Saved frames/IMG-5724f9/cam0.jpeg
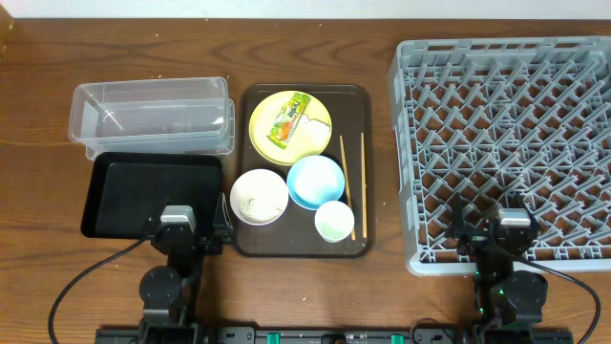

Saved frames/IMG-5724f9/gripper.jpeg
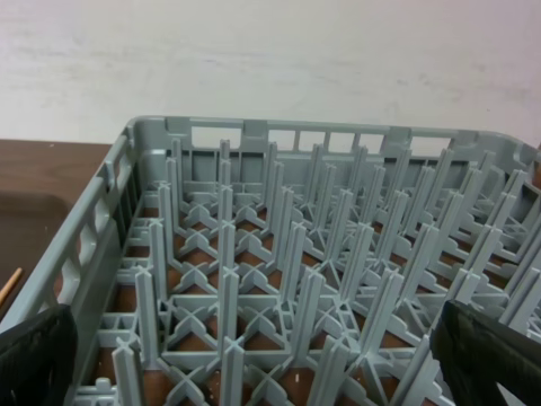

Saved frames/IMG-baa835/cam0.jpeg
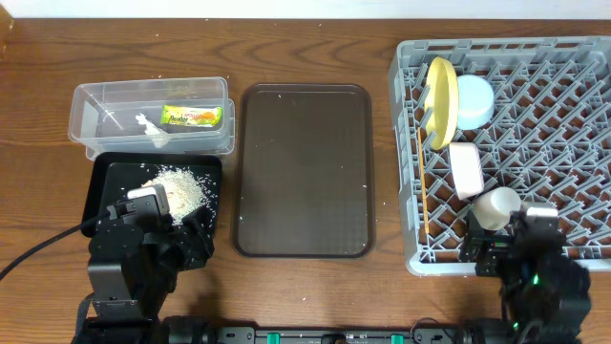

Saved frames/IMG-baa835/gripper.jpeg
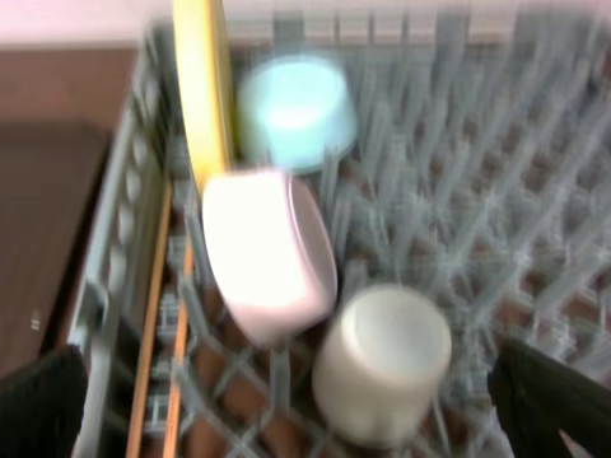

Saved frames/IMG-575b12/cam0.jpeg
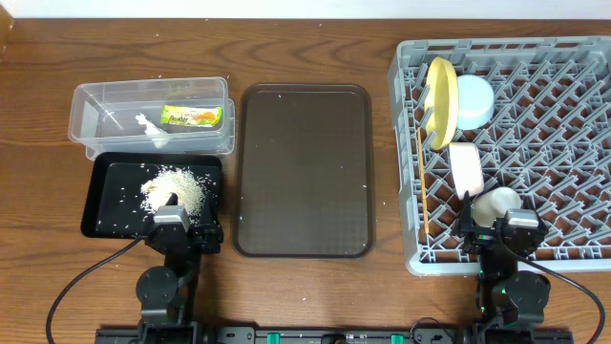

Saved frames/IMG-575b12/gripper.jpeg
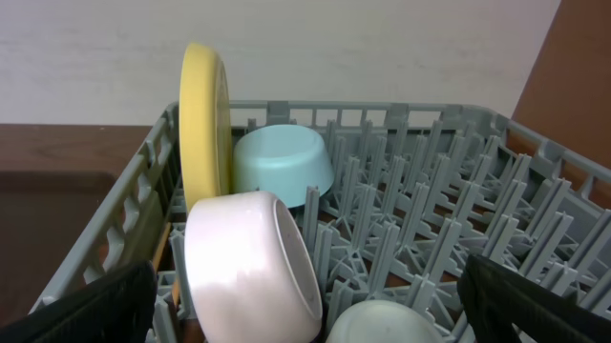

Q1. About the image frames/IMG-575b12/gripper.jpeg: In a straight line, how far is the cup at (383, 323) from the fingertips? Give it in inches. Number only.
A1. 3.0

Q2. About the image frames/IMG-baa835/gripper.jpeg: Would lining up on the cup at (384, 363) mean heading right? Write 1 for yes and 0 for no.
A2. 1

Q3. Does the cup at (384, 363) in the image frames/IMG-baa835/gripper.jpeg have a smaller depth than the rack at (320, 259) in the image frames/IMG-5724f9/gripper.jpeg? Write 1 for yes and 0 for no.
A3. 1

